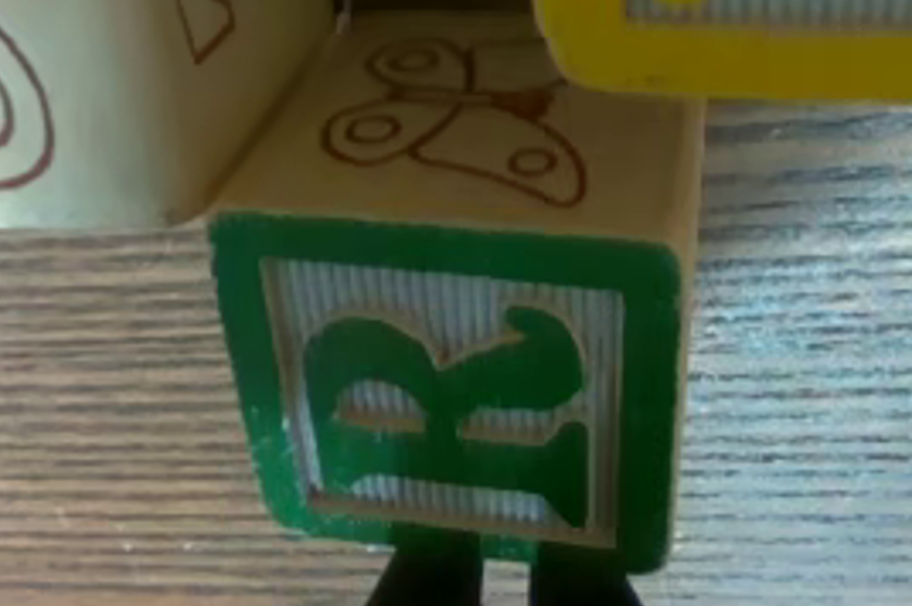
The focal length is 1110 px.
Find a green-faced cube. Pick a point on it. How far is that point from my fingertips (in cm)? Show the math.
Where the fingertips would meet: pixel (532, 561), depth ≈ 9.5 cm
Green-faced cube: pixel (457, 205), depth ≈ 6.7 cm
Ahead = object depth - fingertip depth = 6.7 - 9.5 = -2.8 cm
Right of the fingertips ≈ -0.4 cm
Down from the fingertips ≈ -3.2 cm
Straight-line distance = √(ahead² + right² + down²) = √((-2.8)² + (-0.4)² + (-3.2)²) = 4.3 cm
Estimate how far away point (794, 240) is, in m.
0.10
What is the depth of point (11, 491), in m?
0.14
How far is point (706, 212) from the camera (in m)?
0.10
